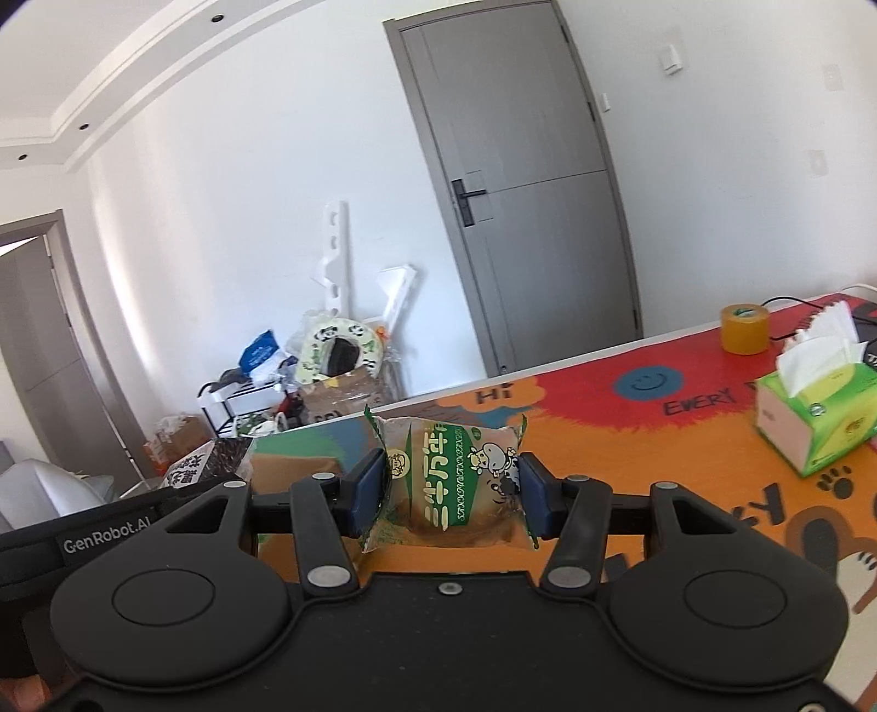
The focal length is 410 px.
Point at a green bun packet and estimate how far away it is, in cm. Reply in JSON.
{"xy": [452, 493], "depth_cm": 11.9}
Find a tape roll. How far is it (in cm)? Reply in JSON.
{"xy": [744, 322], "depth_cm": 44.4}
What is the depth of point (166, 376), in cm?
222.1
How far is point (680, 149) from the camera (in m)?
1.055
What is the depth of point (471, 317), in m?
2.001
